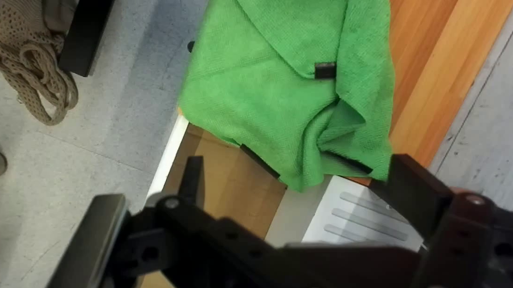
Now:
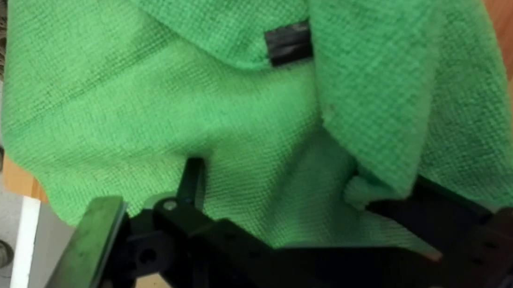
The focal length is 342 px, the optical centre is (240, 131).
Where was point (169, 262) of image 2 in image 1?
on the gripper
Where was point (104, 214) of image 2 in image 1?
on the gripper
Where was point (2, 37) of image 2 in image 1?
[29, 51]
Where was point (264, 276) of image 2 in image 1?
on the gripper
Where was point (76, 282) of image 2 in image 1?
on the gripper
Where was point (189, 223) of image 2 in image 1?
on the gripper
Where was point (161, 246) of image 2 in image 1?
on the gripper
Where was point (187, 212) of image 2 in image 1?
on the gripper
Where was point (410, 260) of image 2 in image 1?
on the gripper
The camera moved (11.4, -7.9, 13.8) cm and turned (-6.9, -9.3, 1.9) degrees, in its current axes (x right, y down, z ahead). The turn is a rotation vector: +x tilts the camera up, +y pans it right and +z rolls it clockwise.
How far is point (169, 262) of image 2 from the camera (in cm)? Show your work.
Match in image 1: it moves with the camera, so can't triangulate
Depth by eye ≈ 11.4 cm
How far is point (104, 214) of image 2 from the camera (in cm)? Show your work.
Match in image 1: it moves with the camera, so can't triangulate
Depth by eye ≈ 10.4 cm
